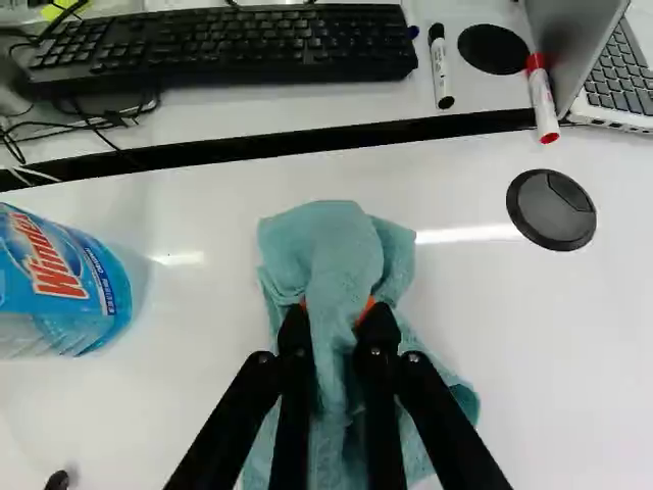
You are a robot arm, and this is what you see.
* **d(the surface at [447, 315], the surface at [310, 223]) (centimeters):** 14.8
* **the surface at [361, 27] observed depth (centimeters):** 27.4
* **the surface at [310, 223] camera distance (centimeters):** 15.7
